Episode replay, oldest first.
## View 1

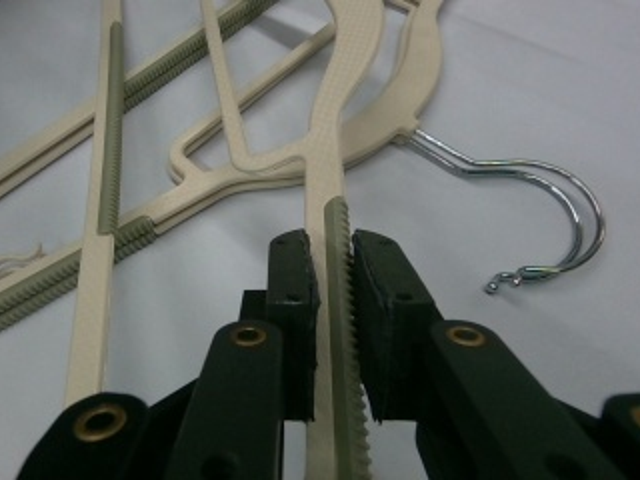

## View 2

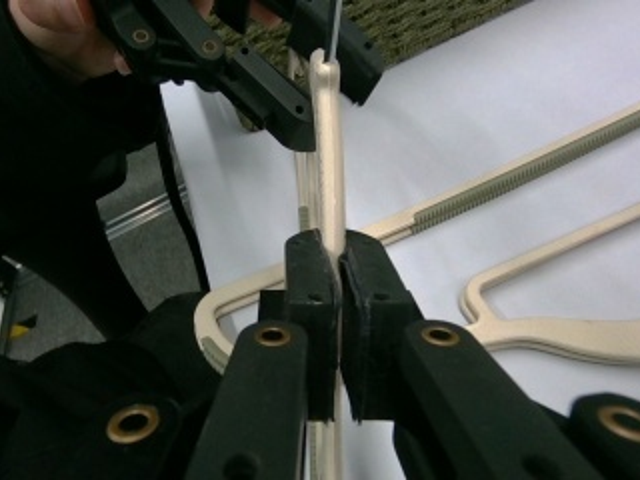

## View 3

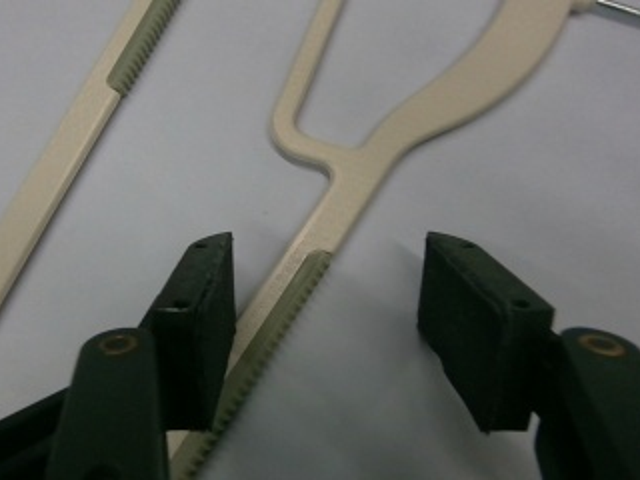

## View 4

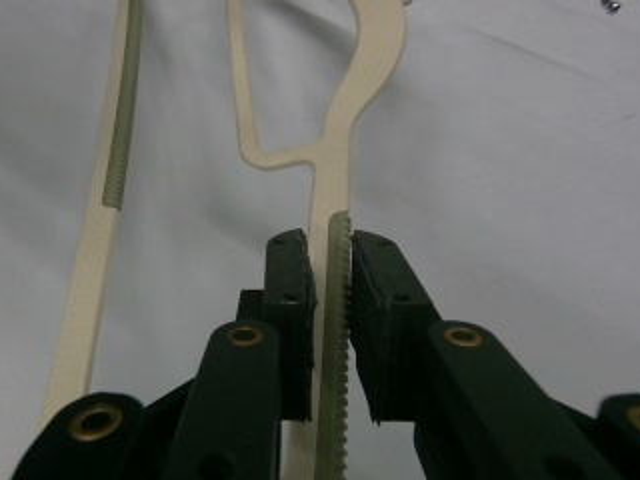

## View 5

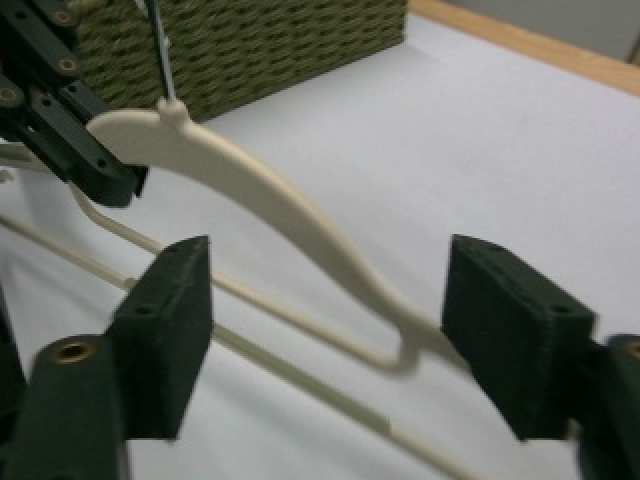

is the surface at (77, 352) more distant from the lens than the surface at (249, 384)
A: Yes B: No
B: No
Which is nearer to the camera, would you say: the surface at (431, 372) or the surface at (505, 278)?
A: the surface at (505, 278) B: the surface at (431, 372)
A: the surface at (505, 278)
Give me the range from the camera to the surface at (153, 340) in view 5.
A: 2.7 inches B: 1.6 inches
A: 2.7 inches
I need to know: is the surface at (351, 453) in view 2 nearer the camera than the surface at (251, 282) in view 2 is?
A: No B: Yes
B: Yes
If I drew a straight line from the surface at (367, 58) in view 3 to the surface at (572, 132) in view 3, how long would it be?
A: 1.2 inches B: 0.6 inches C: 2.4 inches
C: 2.4 inches
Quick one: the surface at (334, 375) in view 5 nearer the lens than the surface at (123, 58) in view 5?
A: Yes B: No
A: Yes
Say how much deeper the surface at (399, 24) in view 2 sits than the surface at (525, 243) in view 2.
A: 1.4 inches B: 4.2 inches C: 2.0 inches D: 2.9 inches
B: 4.2 inches
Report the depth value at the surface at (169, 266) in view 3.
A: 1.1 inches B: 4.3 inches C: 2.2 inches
B: 4.3 inches
